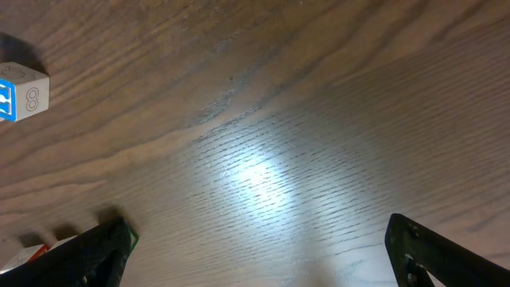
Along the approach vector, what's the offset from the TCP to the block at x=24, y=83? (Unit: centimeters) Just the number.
10.9

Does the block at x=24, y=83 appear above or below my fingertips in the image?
above

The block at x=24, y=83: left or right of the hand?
left

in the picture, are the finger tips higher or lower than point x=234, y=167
lower

